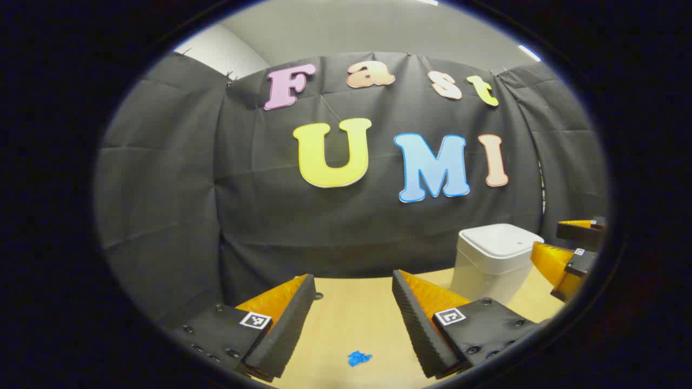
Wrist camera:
[request] How far does the spot at pixel (x=337, y=166) lie from the point of view of this shot?
[reply] about 31.1 inches
[request] From the camera's point of view, is the spot at pixel (x=432, y=128) or the wooden desktop at pixel (x=357, y=318) farther away?
[reply] the spot at pixel (x=432, y=128)
[request] Depth of the spot at pixel (x=277, y=112) from the viewer?
[reply] about 31.2 inches
